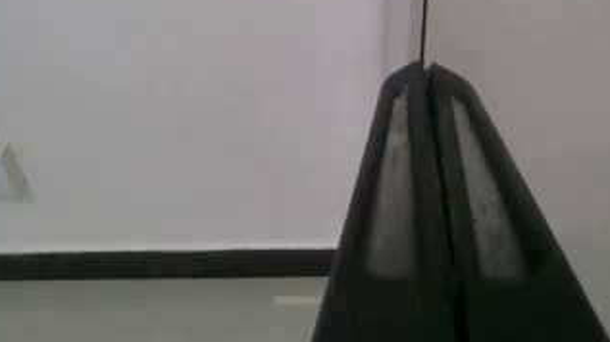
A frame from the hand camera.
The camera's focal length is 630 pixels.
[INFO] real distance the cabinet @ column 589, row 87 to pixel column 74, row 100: 713 millimeters
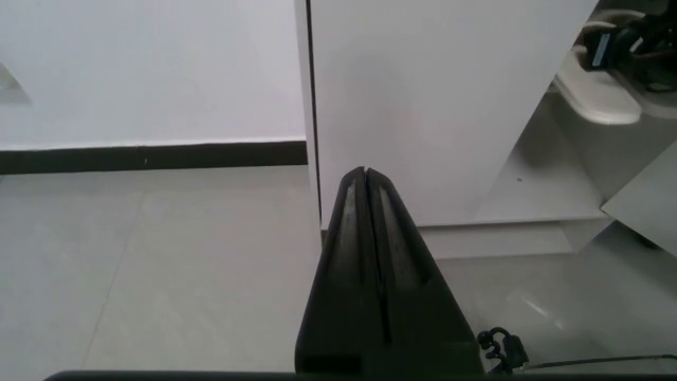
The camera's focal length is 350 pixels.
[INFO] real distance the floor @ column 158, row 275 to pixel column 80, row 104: 389 millimeters
